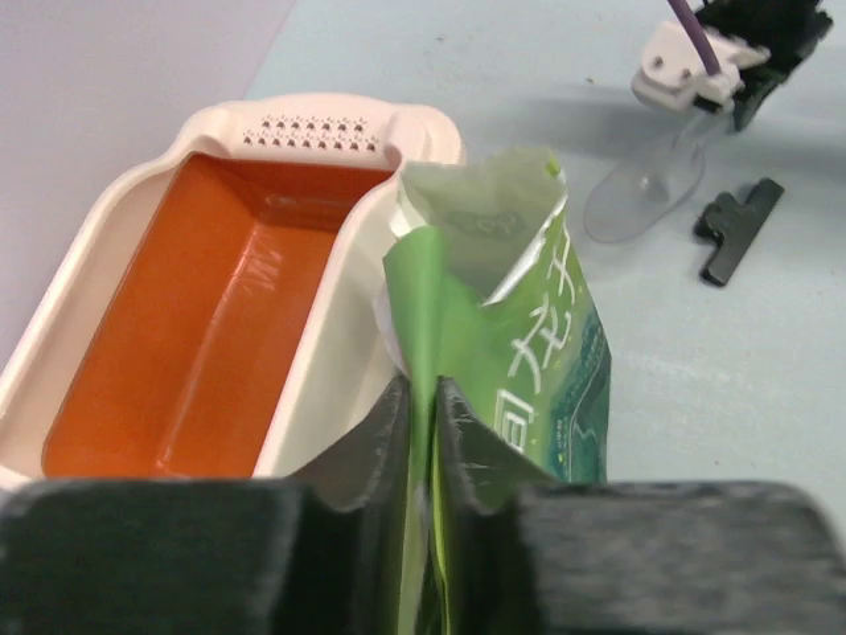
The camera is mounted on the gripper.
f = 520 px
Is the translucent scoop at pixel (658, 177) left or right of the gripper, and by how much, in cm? right by 20.9 cm
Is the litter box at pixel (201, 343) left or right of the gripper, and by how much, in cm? left by 22.6 cm
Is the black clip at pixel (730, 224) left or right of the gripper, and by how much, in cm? right by 24.6 cm
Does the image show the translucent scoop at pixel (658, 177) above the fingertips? yes
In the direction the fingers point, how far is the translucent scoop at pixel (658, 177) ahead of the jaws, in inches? roughly 12.1 in
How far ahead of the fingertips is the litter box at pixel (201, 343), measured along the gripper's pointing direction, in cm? roughly 23.4 cm
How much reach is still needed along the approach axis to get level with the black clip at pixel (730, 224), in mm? roughly 240 mm
